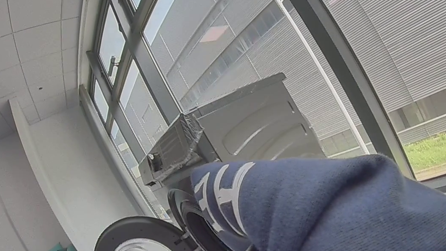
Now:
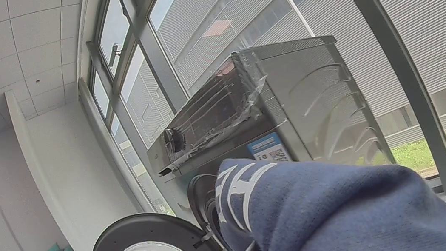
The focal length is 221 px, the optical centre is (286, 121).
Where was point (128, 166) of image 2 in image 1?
[127, 168]
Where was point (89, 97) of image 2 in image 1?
[90, 103]
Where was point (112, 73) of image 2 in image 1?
[111, 82]
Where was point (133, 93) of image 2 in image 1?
[131, 100]
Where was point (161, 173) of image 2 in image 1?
[148, 184]
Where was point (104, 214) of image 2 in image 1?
[104, 214]
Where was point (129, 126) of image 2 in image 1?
[127, 131]
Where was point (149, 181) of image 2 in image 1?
[147, 183]
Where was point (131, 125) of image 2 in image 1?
[129, 130]
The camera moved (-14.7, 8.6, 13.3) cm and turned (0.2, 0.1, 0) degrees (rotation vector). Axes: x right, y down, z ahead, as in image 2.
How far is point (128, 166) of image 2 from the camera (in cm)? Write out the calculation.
Match in image 1: (127, 168)
Lens distortion: too large to triangulate
Depth by eye ≈ 317.8 cm
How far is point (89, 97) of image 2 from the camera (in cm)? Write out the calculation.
Match in image 1: (90, 103)
Lens distortion: too large to triangulate
Depth by eye ≈ 302.7 cm
